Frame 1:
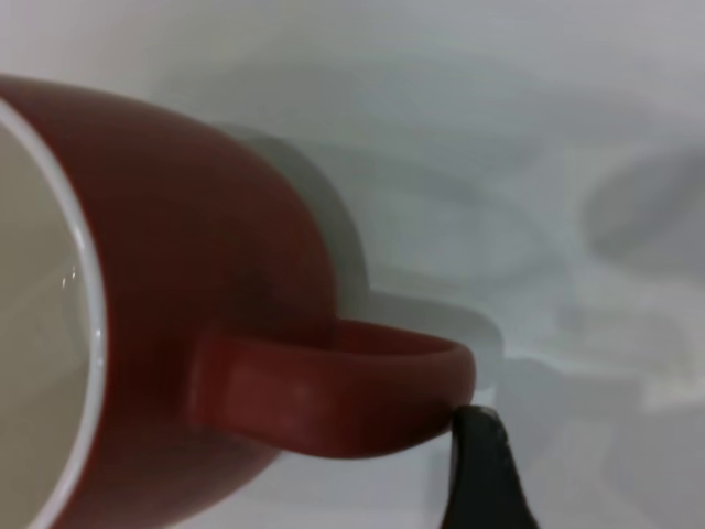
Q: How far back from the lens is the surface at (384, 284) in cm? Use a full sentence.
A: From where the picture was taken, the surface at (384, 284) is about 14.8 cm away.
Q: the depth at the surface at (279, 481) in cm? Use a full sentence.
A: The camera sees the surface at (279, 481) at a depth of 15.4 cm.
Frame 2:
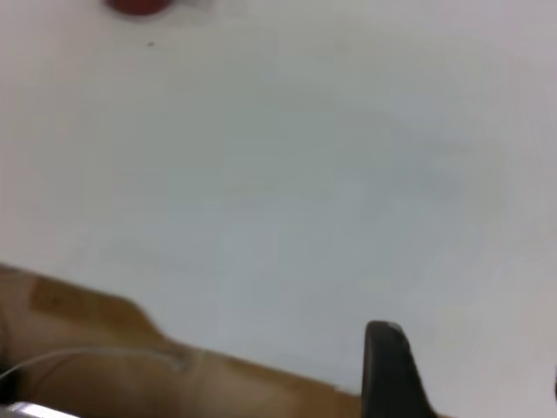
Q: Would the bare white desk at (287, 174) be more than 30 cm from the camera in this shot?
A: Yes.
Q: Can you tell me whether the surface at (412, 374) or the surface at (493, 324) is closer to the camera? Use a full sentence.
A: Of the surface at (412, 374) and the surface at (493, 324), the camera is closer to the surface at (412, 374).
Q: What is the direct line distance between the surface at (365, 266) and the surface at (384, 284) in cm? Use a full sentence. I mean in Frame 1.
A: From the surface at (365, 266) to the surface at (384, 284) it is 0.7 cm.
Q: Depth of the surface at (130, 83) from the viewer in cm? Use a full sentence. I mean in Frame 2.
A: The surface at (130, 83) sits 49.6 cm from the camera.
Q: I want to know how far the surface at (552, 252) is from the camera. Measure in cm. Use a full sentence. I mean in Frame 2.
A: The scene depth at the surface at (552, 252) is 46.0 cm.
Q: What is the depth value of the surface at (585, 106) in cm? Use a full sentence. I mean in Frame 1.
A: The depth of the surface at (585, 106) is 13.4 cm.
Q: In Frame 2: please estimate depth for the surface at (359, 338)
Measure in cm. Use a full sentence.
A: From where the picture was taken, the surface at (359, 338) is about 43.8 cm away.
